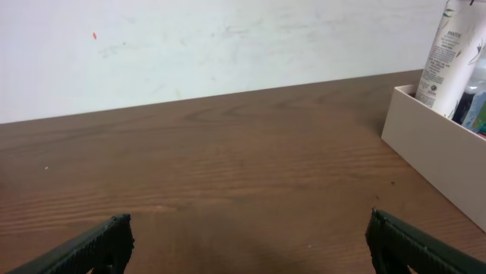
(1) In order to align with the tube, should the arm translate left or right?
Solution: right
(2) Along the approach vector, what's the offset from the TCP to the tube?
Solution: 228 millimeters
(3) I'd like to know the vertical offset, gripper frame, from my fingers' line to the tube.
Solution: up 48 millimeters
